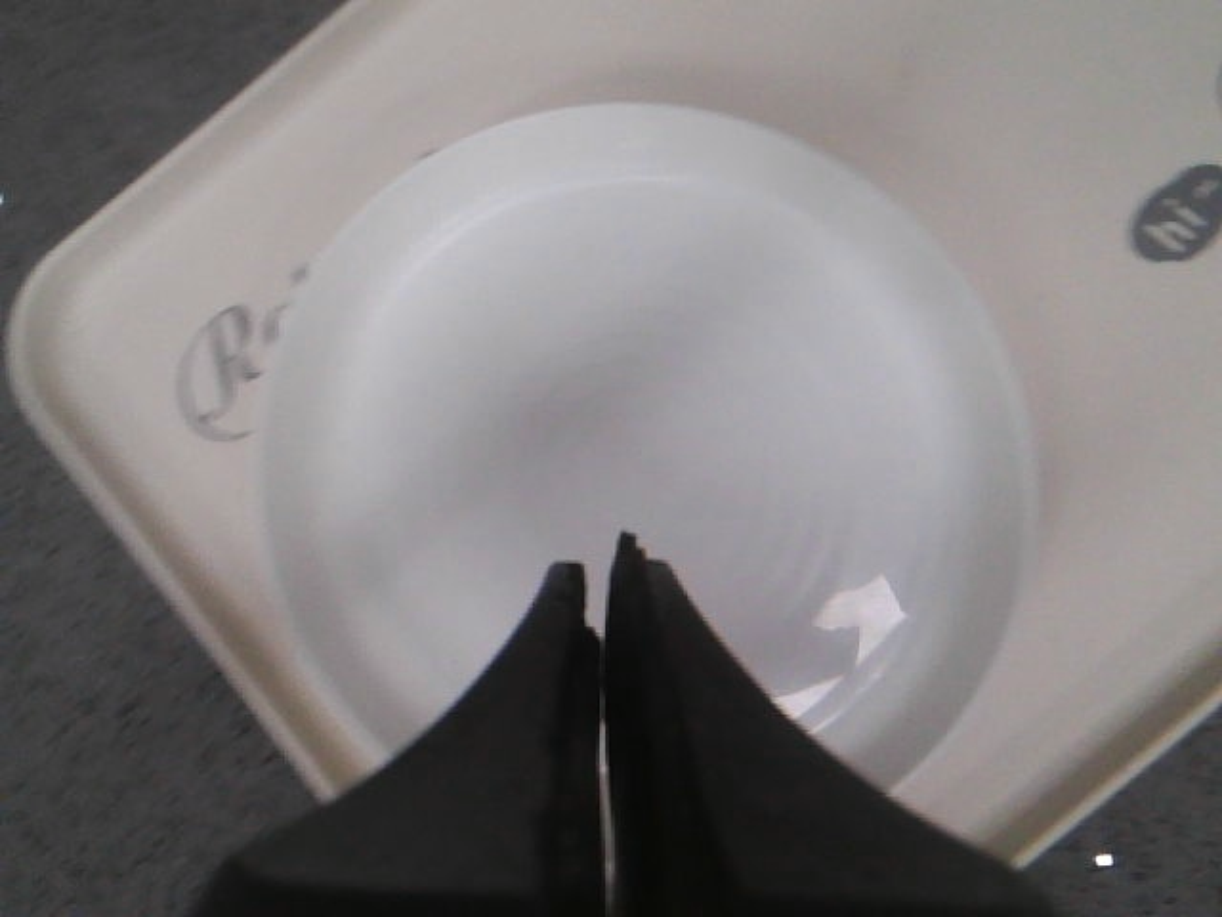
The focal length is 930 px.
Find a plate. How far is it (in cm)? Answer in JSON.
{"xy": [646, 319], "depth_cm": 24.2}
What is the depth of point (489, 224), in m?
0.242
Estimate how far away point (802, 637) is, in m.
0.229
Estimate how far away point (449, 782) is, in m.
0.069
